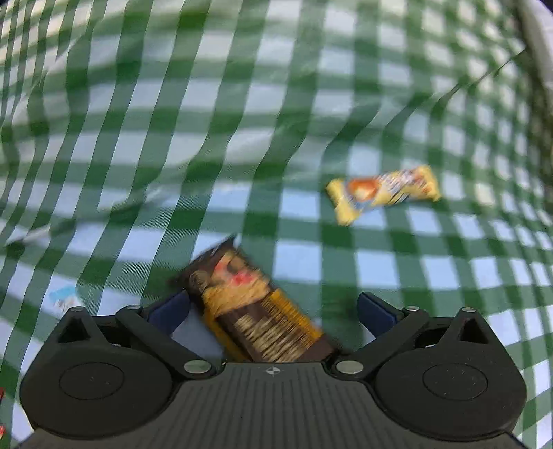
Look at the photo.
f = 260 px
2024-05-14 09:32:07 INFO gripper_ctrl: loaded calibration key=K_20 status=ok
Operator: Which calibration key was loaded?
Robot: The calibration key loaded was K_20.
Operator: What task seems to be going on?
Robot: The gripper seems to be about to pick up the brown wrapped item from the cloth.
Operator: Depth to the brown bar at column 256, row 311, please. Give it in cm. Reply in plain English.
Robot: 13.8 centimeters or so.
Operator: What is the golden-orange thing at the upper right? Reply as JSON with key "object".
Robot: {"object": "small wrapped packet"}
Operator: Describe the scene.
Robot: A close-up view shows a green and white patterned cloth with folds across its far part. A brown wrapped item lies between two black gripper fingers, and a smaller golden-orange packet lies further back. Small parts of other items show near the left edge.
